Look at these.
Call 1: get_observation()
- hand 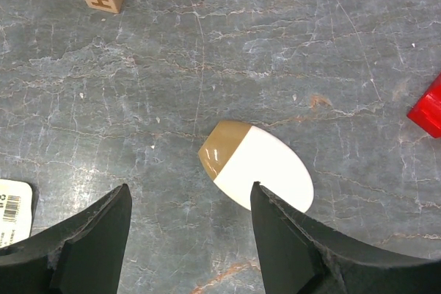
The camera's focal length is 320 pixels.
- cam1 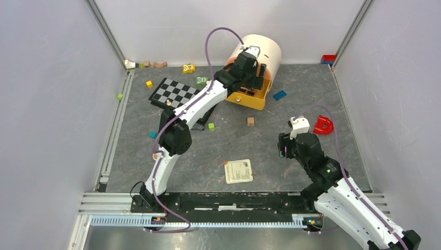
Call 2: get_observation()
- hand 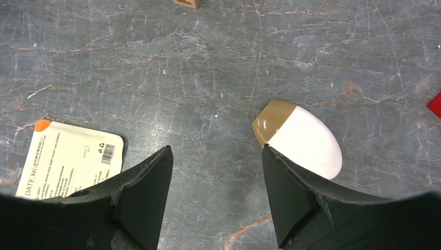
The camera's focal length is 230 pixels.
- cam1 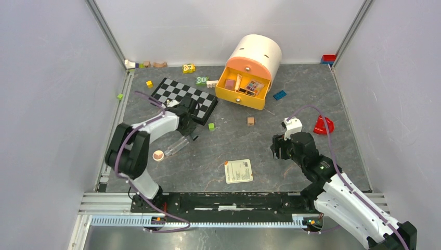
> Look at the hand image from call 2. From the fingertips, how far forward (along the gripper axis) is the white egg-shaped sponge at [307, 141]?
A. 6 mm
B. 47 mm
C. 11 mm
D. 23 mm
B.
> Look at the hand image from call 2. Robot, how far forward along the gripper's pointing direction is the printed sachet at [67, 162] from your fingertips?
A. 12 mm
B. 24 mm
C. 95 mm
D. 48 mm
D.
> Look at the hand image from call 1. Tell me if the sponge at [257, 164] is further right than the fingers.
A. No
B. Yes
B.
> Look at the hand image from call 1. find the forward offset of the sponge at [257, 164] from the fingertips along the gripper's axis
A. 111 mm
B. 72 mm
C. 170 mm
B.
